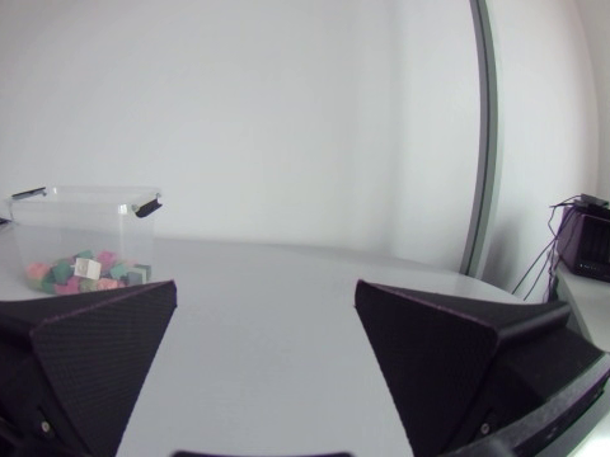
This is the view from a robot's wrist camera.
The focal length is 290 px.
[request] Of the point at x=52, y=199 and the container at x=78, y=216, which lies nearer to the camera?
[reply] The container at x=78, y=216
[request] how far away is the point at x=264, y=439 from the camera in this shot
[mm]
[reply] 219 millimetres
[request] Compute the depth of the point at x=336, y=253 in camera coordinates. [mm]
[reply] 777 millimetres
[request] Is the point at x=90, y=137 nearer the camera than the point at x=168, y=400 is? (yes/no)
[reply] No
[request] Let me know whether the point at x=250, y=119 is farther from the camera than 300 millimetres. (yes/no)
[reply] Yes
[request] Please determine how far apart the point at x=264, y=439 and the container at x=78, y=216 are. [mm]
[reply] 372 millimetres
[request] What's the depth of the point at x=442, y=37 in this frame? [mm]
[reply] 728 millimetres
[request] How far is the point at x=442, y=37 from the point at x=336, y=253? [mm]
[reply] 795 millimetres
